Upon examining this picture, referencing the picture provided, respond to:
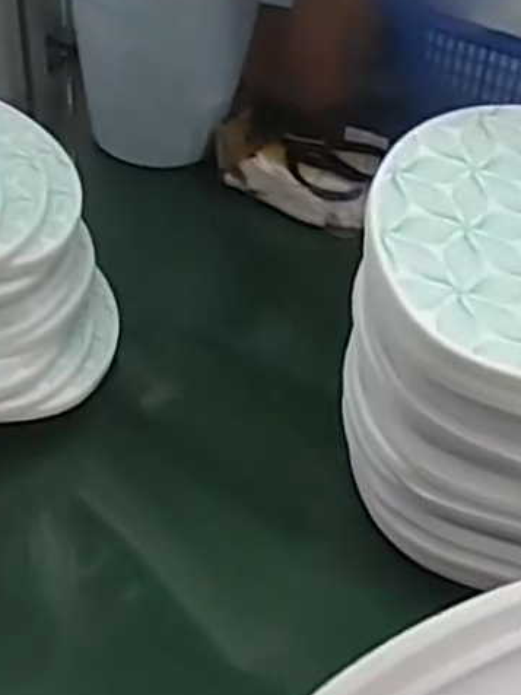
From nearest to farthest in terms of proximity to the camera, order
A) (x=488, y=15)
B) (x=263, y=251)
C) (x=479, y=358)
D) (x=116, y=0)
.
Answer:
(x=479, y=358) < (x=116, y=0) < (x=488, y=15) < (x=263, y=251)

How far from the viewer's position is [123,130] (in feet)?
2.08

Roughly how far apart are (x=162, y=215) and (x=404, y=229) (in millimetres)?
399

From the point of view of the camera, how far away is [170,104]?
23.91 inches

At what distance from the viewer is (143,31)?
567 mm

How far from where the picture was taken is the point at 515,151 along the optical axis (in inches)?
15.33

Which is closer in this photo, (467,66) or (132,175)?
(467,66)

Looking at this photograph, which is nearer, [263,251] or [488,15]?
[488,15]

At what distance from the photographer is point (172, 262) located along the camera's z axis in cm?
74.7

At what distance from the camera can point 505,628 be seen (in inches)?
4.78

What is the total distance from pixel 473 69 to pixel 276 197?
6.43 inches

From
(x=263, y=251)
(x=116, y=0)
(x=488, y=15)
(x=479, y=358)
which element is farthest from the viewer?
(x=263, y=251)

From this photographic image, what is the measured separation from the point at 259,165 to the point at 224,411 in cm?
45.4

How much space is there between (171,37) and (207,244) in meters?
0.19

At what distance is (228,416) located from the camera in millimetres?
1028

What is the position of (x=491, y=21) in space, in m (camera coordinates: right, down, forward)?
(0.159, -0.226, 0.625)

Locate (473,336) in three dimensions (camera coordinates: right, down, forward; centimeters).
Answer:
(7.4, -0.4, 31.5)

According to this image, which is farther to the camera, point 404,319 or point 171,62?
point 171,62

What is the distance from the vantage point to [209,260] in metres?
0.72

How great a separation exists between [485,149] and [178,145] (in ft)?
0.97

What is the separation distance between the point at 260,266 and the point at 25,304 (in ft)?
0.98

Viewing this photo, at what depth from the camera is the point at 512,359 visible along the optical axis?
0.31 metres

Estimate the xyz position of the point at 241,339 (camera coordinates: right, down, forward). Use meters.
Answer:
(-0.016, -0.007, 0.761)
